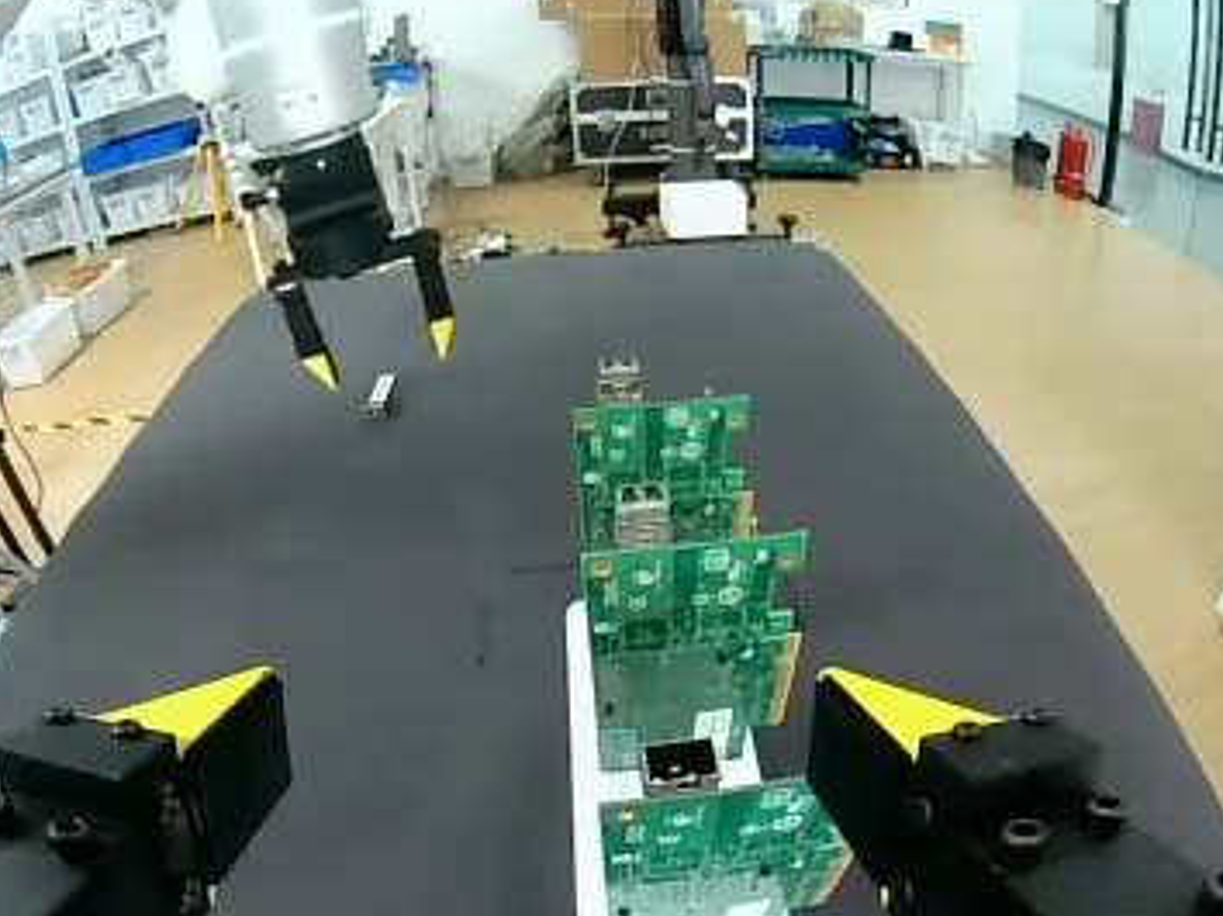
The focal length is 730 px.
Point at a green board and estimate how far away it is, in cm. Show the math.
Pixel: (640, 451)
Endpoints: (579, 476), (738, 470)
Span in the image = sqrt((738 - 579)^2 + (476 - 470)^2) = 159 px
Physical span: about 6.1 cm
Distance = focal length * physical span / span in the image = 730 * 6.1 / 159 = 28.0 cm
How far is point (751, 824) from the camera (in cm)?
14.4
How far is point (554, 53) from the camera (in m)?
3.76
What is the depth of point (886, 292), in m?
2.41
